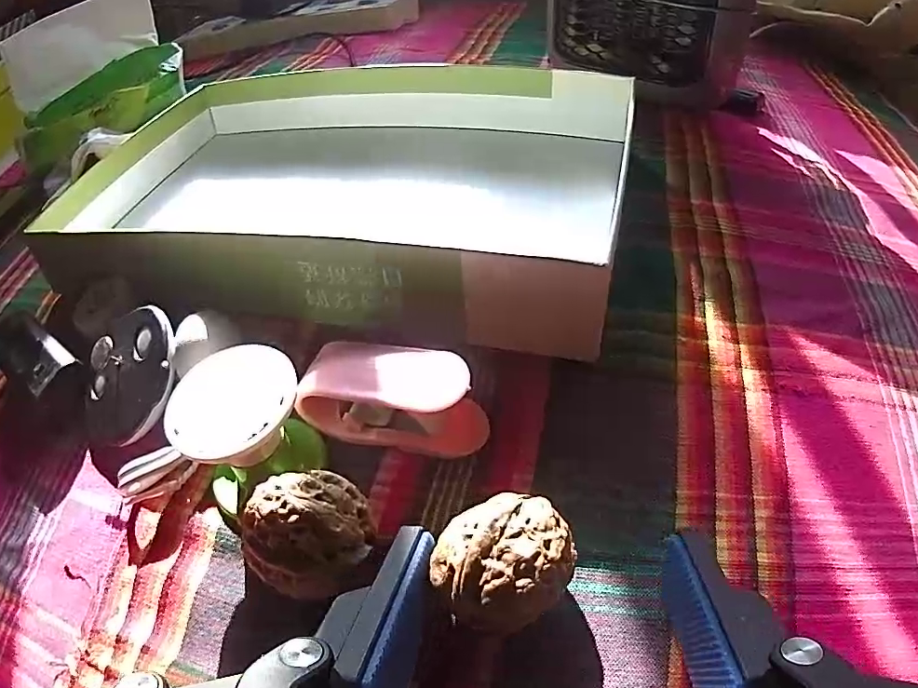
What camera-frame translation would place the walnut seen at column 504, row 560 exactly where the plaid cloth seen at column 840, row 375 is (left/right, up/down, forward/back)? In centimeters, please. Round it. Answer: right: 10, then up: 4, then forward: 6
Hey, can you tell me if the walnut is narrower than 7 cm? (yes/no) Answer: Yes.
